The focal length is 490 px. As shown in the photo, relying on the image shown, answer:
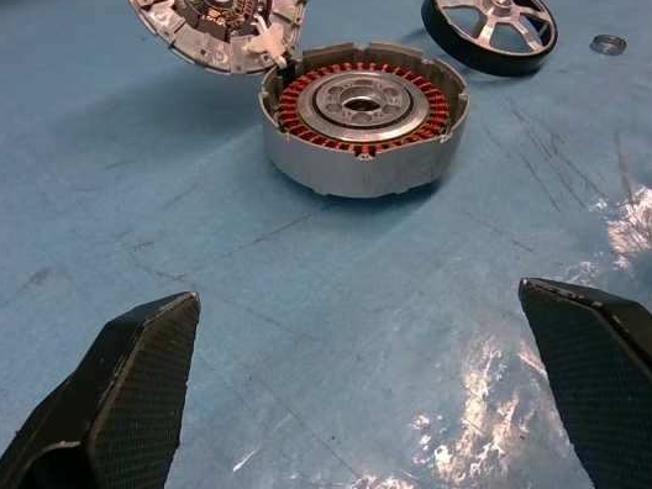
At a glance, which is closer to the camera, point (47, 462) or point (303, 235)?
point (47, 462)

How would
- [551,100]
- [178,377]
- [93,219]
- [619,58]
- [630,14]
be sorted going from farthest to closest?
[630,14] → [619,58] → [551,100] → [93,219] → [178,377]

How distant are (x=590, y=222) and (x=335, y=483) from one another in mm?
154

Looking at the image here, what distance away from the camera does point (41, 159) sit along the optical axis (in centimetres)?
23.9

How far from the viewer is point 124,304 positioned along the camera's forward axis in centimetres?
18.2

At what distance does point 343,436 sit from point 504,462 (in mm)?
49

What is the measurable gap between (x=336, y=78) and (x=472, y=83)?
0.095 meters

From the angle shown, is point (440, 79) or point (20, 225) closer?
point (20, 225)

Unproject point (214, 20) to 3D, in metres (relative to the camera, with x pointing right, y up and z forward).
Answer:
(-0.053, 0.106, 0.225)

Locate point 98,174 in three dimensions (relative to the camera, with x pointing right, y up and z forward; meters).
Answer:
(-0.111, 0.034, 0.232)

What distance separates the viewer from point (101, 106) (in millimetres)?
269

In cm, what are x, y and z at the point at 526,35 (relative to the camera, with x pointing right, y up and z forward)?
(12.1, 12.6, 29.1)

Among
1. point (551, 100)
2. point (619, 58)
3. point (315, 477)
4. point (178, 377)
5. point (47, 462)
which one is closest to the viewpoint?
point (47, 462)

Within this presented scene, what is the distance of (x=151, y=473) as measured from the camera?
3.13 inches

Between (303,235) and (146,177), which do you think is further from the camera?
(146,177)

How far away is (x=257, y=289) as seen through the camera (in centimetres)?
18.8

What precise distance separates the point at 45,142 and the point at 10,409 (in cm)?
15.0

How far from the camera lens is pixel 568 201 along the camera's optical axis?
8.69 inches

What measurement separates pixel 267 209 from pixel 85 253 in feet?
0.257

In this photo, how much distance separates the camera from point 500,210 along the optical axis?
0.216 m

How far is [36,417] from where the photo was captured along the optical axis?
65 mm

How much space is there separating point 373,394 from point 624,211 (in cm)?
14.5

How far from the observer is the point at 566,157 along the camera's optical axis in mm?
241
